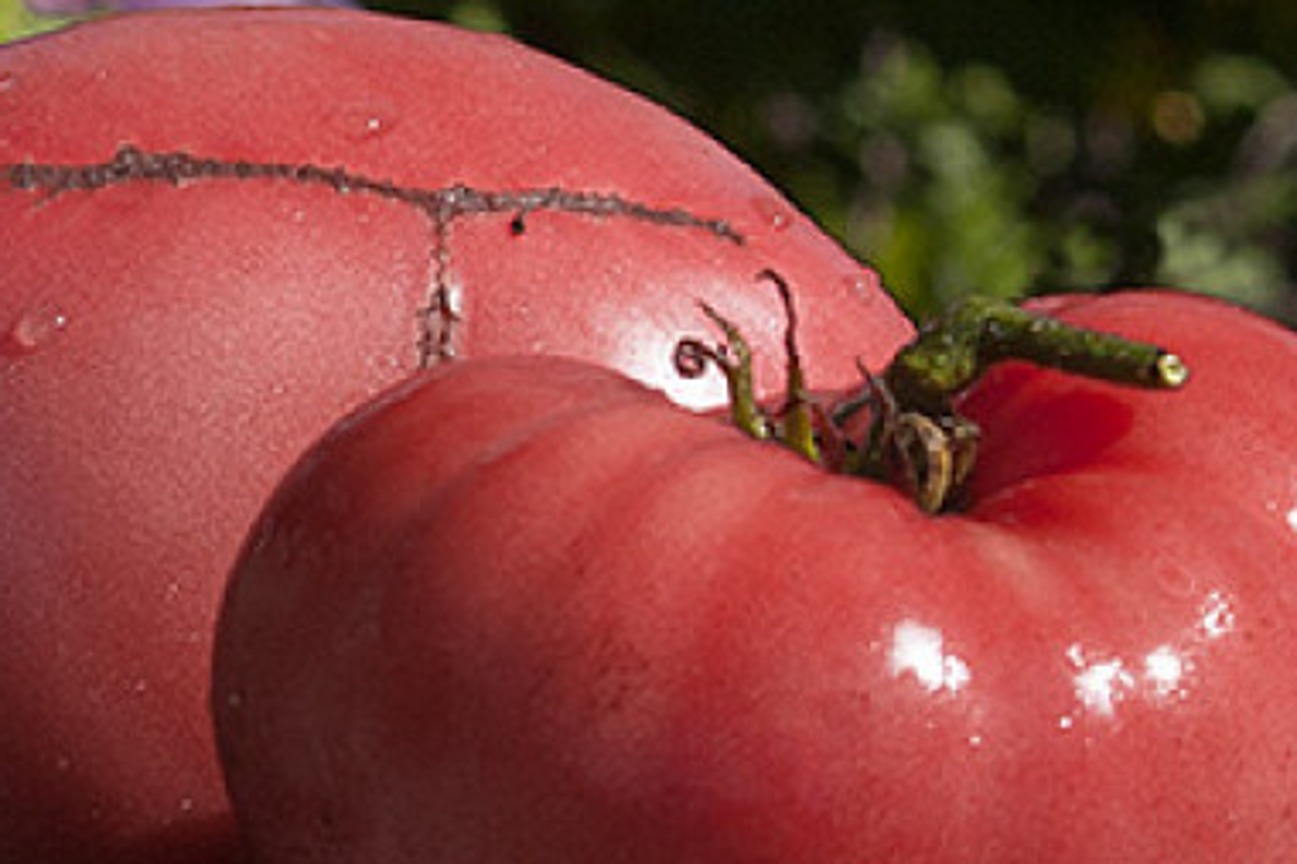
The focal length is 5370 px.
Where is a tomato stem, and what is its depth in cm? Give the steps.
Pixel: (919, 387)
Endpoints: (680, 373), (1186, 367)
Span in pixels = sqrt((1186 - 680)**2 + (373 - 367)**2) = 506 px
Actual span ~ 3.9 cm
Depth = focal length * actual span / span in pixels = 5370 * 3.9 / 506 = 41.4 cm
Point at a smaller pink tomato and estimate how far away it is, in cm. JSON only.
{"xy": [865, 756], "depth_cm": 39.3}
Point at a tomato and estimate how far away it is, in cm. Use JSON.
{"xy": [93, 459], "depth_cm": 43.8}
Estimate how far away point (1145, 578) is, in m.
0.401
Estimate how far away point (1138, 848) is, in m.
0.399
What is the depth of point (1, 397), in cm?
44.0
